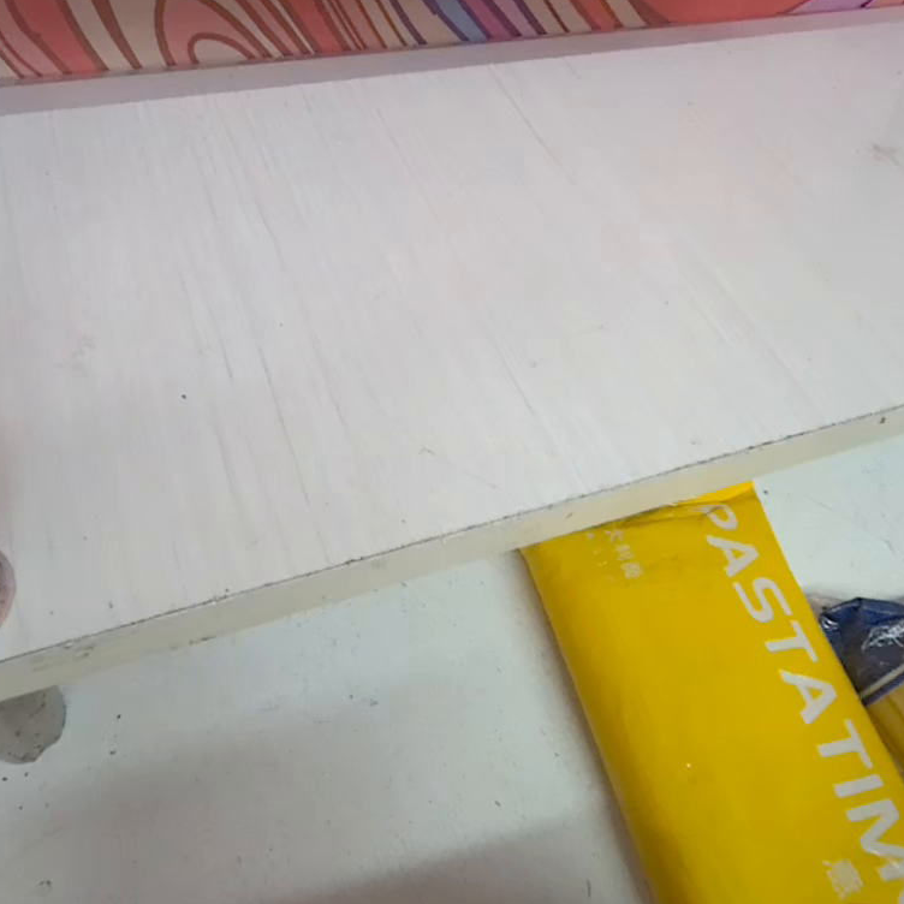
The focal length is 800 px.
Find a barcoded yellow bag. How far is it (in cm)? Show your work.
Position in the image: (773, 819)
Endpoints: (637, 847), (869, 723)
Span in the image = sqrt((869 - 637)**2 + (847 - 723)**2) = 263 px
Actual span ~ 7.4 cm
Distance from the camera = focal length * actual span / span in the image = 800 * 7.4 / 263 = 22.5 cm
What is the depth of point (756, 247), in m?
0.279
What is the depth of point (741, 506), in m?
0.268
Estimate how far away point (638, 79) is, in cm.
33.5
